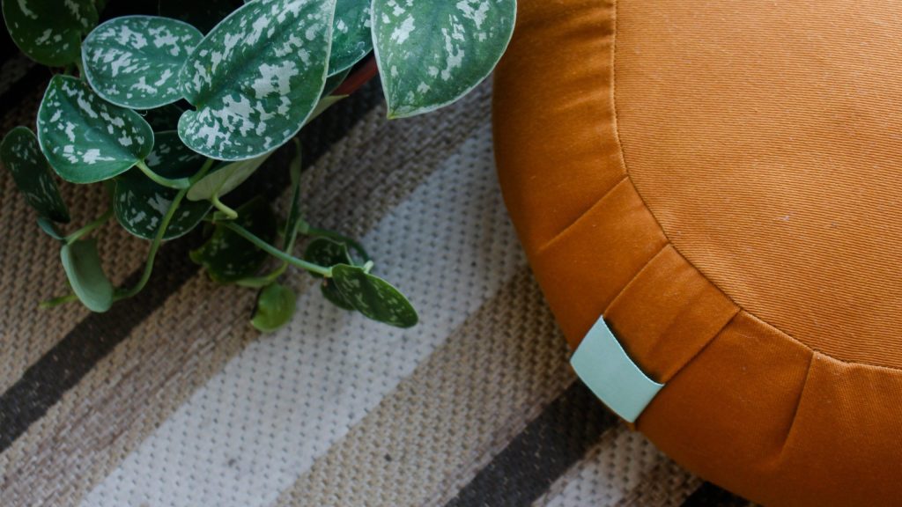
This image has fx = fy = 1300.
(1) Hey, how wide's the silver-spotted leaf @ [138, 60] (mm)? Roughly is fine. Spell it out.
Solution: Forty-three millimetres.
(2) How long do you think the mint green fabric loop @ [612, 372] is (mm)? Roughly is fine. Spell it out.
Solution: Forty-seven millimetres.
